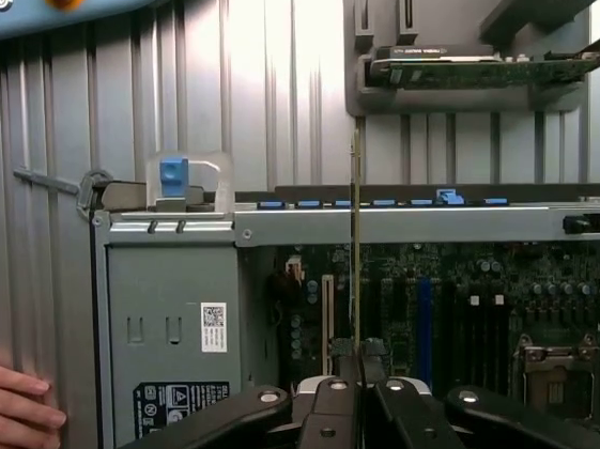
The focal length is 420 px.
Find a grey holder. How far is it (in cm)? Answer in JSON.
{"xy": [514, 4], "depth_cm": 29.9}
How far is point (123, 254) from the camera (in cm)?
21.1
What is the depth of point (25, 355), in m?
0.381
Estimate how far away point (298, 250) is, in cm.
35.7
